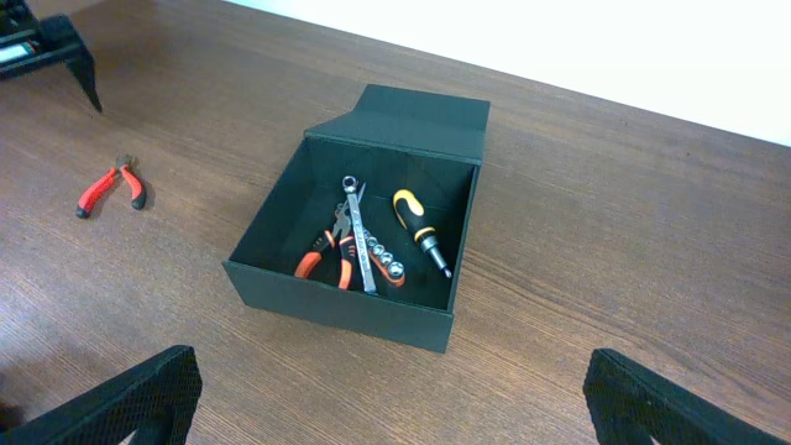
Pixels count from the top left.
With respect to the fingers, the yellow-black screwdriver is located on the right.
The yellow-black screwdriver lies at roughly 44.8 cm from the camera.
